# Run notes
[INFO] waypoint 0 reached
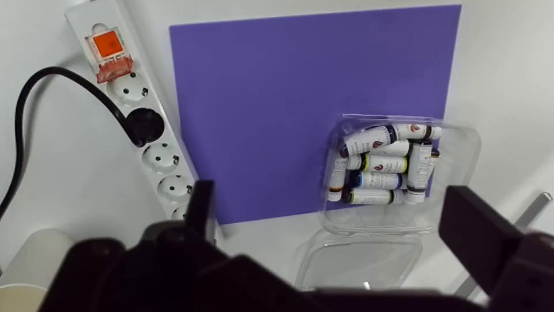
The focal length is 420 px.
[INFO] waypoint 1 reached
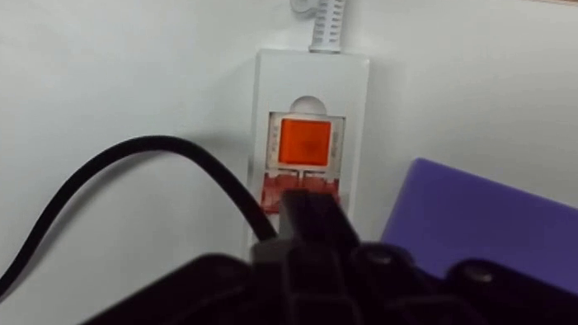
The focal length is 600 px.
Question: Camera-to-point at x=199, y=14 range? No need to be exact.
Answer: roughly 29 centimetres

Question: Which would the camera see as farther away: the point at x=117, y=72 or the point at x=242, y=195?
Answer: the point at x=117, y=72

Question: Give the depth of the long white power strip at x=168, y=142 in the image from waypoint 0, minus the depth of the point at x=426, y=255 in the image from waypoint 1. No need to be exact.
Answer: 13 centimetres

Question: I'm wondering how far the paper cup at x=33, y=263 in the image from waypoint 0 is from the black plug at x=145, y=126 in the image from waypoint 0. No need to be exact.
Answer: roughly 19 centimetres

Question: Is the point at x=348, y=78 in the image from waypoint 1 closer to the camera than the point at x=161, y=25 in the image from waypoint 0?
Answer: yep

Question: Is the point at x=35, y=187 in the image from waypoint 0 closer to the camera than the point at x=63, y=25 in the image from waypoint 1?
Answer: nope

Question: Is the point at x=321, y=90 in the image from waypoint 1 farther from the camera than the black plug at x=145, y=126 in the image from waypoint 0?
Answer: nope

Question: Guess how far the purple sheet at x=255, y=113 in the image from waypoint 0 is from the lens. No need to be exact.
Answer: roughly 49 centimetres

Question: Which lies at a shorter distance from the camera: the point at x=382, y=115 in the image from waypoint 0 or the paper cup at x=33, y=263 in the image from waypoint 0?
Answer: the paper cup at x=33, y=263 in the image from waypoint 0

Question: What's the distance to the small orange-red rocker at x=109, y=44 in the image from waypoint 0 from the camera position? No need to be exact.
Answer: roughly 38 centimetres

